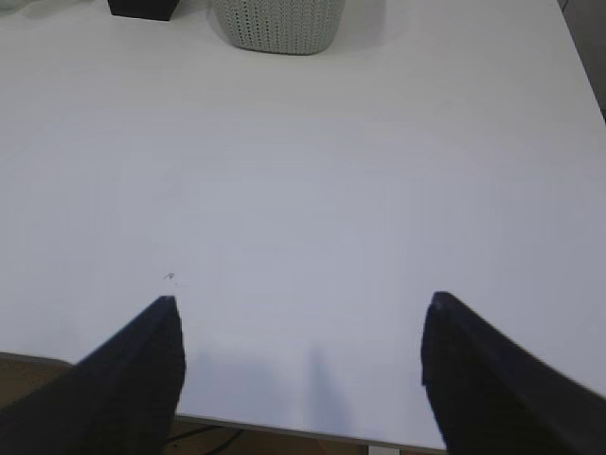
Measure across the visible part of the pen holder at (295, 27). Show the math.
Physical size ≈ 12.7 cm
Opposite edges: (222, 27), (337, 27)
Size in pixels = 337 − 222 = 115 px
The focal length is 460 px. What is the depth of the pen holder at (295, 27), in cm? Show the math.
Depth = focal length × physical size ÷ size in pixels = 460 × 12.7 ÷ 115 = 50.8 cm
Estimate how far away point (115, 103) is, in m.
0.473
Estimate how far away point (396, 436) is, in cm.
30.1
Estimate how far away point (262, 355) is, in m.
0.329
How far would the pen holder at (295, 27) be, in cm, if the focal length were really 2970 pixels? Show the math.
Depth = focal length × physical size ÷ size in pixels = 2970 × 12.7 ÷ 115 = 328.0 cm
